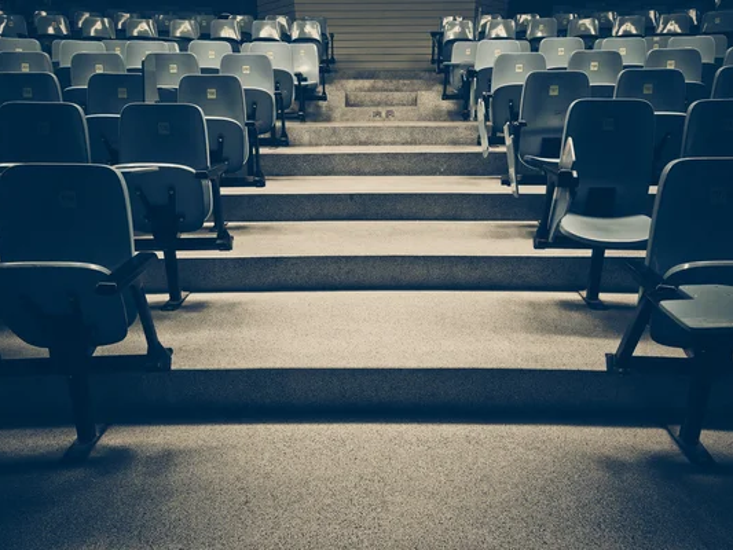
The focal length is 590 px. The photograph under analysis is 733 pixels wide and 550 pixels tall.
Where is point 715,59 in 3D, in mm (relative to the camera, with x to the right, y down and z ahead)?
(2809, -1730, 4713)

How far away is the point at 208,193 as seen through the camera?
7.74ft

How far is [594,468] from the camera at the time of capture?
1.57m

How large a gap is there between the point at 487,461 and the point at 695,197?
0.89 metres

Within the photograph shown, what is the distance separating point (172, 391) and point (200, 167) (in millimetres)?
930

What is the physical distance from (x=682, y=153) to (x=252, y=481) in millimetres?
1893

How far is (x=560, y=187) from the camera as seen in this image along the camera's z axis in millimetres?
2150

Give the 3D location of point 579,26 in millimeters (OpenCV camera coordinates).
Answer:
(2364, -2752, 6526)

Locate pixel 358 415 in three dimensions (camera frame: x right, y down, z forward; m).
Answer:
(-0.03, 0.44, 1.84)

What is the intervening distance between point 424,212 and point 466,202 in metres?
0.22

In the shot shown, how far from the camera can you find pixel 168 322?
216 centimetres

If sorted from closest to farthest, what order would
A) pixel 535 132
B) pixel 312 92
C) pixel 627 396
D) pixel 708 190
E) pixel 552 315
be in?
pixel 708 190 → pixel 627 396 → pixel 552 315 → pixel 535 132 → pixel 312 92

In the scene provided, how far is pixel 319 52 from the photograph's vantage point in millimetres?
5849

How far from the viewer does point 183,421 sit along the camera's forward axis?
5.99ft

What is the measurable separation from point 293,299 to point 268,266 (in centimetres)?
19

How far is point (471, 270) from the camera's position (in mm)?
2434

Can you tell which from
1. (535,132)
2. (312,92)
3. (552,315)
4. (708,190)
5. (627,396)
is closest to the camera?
(708,190)

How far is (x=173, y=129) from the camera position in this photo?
7.60 ft

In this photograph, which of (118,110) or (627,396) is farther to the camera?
(118,110)

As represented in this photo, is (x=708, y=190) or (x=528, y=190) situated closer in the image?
(x=708, y=190)

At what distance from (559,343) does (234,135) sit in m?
1.71

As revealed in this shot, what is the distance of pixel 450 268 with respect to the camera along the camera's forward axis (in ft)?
7.98

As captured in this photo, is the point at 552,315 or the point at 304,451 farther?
the point at 552,315
